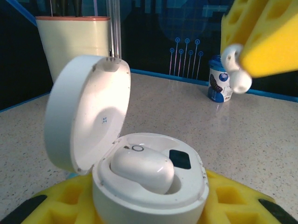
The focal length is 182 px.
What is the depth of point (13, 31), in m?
0.44
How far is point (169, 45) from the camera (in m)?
0.69
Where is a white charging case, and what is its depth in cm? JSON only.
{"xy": [144, 205], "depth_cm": 4.6}
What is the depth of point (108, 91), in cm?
8.0
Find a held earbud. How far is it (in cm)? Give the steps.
Location: (237, 70)
Endpoints: (229, 45), (242, 92)
Span in pixels = √((242 - 229)² + (92 - 45)²) = 49 px
Physical span ≈ 2.8 cm
Distance from the camera = focal length × physical span / span in pixels = 182 × 2.8 / 49 = 10.4 cm
